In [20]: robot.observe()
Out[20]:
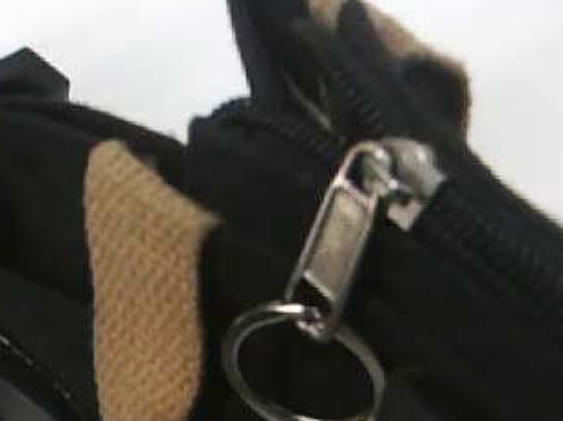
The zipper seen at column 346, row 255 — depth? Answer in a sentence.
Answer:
The zipper seen at column 346, row 255 lies at roughly 108 mm from the camera.
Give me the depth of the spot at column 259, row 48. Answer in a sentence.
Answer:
Relative to the camera, the spot at column 259, row 48 sits at a depth of 132 mm.
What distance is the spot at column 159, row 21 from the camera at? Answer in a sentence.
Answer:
In camera coordinates, the spot at column 159, row 21 has a depth of 459 mm.
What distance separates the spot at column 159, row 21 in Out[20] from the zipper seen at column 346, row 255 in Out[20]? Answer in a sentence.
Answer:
The straight-line distance between the spot at column 159, row 21 in Out[20] and the zipper seen at column 346, row 255 in Out[20] is 372 mm.
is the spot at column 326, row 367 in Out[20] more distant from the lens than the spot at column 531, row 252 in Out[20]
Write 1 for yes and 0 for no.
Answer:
1
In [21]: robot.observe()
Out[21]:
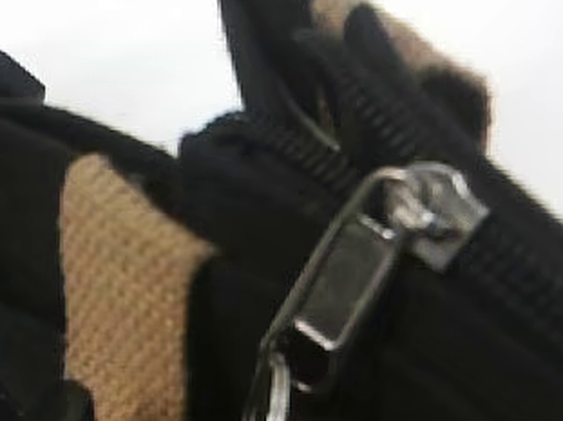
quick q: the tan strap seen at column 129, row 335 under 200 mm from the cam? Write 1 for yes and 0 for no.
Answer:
1
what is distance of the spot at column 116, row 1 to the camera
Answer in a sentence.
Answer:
The distance from the camera to the spot at column 116, row 1 is 462 mm.
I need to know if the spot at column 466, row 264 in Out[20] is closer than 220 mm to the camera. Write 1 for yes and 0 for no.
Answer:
1
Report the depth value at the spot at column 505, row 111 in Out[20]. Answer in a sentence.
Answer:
The depth of the spot at column 505, row 111 in Out[20] is 362 mm.
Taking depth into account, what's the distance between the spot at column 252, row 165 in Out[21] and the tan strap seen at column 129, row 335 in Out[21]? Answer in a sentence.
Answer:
In the real scene, the spot at column 252, row 165 in Out[21] and the tan strap seen at column 129, row 335 in Out[21] are separated by 28 mm, point to point.
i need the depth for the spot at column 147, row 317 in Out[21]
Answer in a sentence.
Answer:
The distance from the camera to the spot at column 147, row 317 in Out[21] is 107 mm.
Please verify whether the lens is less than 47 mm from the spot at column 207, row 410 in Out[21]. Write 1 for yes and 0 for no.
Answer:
0
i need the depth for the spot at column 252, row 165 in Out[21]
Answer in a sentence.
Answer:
The z-distance from the camera to the spot at column 252, row 165 in Out[21] is 99 mm.
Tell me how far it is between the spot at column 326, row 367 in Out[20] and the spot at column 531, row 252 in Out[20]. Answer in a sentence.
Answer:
The spot at column 326, row 367 in Out[20] and the spot at column 531, row 252 in Out[20] sit about 36 mm from each other.
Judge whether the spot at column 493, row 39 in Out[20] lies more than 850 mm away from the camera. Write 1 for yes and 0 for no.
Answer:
0
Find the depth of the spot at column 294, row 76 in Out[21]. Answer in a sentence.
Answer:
Along the camera's viewing axis, the spot at column 294, row 76 in Out[21] is 105 mm out.
